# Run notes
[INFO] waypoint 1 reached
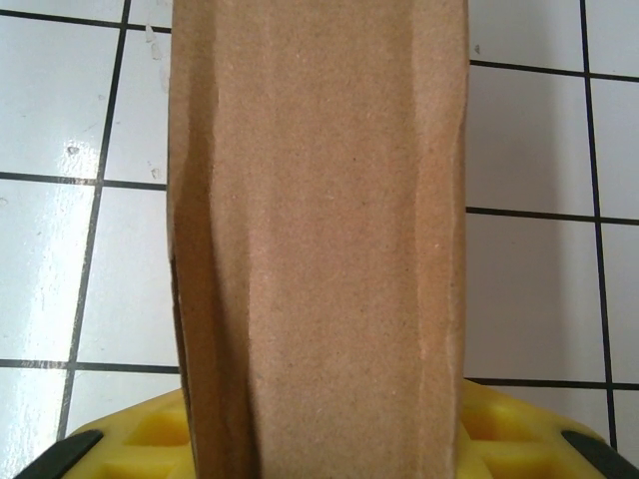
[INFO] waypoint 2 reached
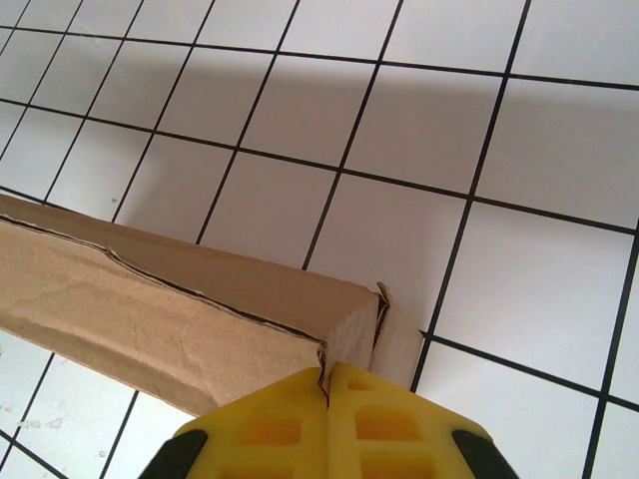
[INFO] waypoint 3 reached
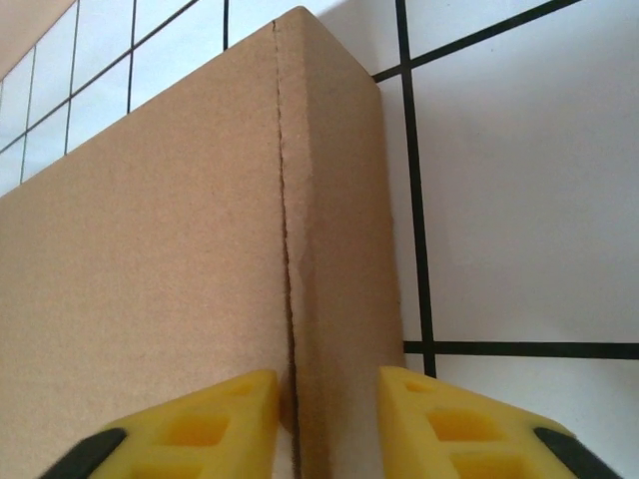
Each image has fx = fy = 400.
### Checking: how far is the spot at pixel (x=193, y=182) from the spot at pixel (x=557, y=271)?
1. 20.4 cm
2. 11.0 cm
2

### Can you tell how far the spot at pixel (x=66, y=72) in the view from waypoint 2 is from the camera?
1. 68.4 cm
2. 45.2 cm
2

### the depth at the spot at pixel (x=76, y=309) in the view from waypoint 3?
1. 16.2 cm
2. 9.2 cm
1

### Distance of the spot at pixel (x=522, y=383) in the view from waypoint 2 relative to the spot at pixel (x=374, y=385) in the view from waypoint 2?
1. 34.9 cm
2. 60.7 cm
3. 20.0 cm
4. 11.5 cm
3

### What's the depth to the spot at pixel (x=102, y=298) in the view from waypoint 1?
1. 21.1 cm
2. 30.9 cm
1

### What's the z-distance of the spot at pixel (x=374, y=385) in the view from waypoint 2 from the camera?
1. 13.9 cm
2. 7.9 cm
2

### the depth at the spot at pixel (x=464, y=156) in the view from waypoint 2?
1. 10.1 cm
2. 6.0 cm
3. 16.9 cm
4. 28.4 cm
4

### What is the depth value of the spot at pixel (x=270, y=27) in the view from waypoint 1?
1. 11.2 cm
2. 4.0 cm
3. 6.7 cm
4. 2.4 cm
3

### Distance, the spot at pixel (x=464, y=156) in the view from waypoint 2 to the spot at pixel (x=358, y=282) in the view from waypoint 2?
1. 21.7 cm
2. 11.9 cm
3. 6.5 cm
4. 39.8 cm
2

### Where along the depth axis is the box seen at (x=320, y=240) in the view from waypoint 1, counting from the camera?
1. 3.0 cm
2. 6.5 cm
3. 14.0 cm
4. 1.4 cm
2

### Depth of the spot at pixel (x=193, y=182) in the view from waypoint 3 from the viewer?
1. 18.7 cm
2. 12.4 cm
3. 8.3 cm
2

